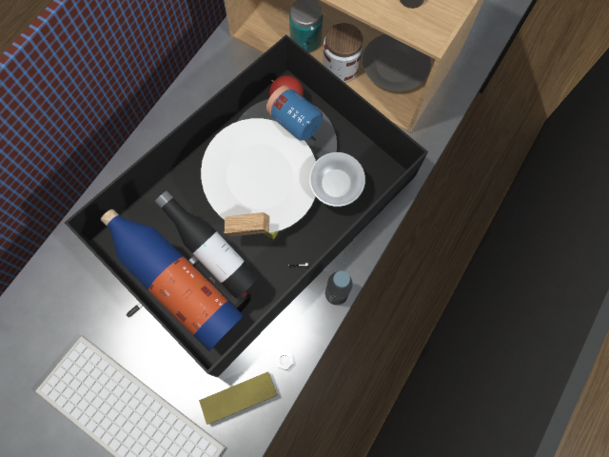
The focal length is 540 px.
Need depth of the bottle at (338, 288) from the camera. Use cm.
99.4 cm
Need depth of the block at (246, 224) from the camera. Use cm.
103.1 cm
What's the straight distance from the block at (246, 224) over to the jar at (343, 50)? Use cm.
43.9 cm
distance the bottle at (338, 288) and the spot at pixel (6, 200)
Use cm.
73.3 cm
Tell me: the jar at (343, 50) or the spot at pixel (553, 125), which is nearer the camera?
the jar at (343, 50)
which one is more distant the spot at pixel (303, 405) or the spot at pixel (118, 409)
the spot at pixel (303, 405)
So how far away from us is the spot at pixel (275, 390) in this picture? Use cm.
102.2 cm
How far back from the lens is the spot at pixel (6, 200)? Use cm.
114.6 cm
